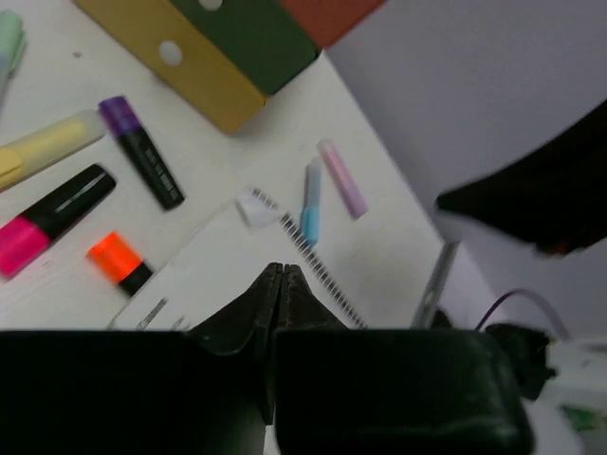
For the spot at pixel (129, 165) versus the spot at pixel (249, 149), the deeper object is the spot at pixel (249, 149).
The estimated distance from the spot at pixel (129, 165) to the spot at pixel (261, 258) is 14.4 cm.
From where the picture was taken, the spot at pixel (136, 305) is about 27.3 cm away.
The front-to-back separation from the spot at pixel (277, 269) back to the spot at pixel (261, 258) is 21.8 cm.
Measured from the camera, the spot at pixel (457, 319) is 63.4 cm away.
